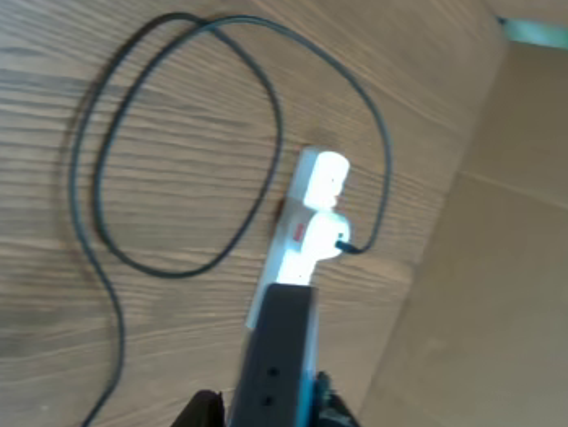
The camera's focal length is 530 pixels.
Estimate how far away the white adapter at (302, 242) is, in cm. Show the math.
Actual size ≈ 6.7 cm
Opposite edges: (275, 234), (337, 254)
Size in pixels = √((337 − 275)² + (254 − 234)²) = 65 px
Depth = focal length × actual size / size in pixels = 530 × 6.7 / 65 = 54.6 cm
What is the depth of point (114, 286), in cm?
42.7
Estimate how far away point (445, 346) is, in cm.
84.9
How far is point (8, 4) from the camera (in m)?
0.296
